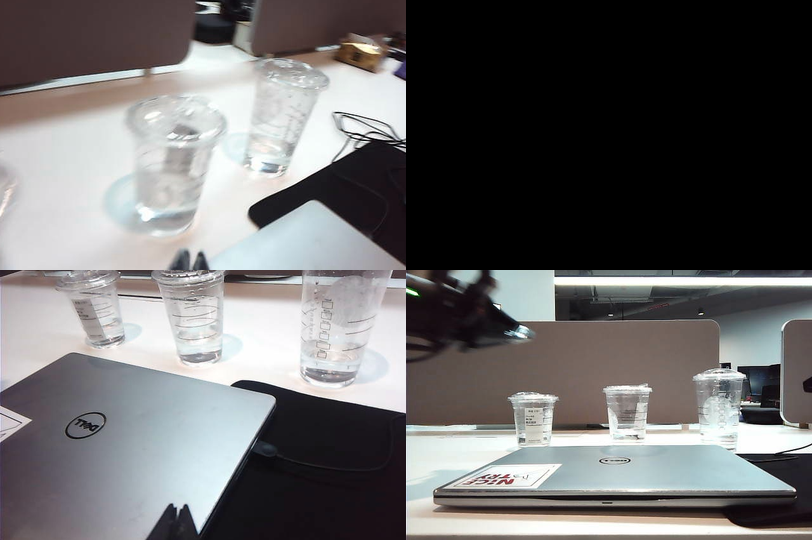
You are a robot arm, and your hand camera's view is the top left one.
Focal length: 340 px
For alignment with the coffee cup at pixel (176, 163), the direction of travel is left.
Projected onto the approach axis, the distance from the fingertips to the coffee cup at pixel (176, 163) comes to 18.9cm.
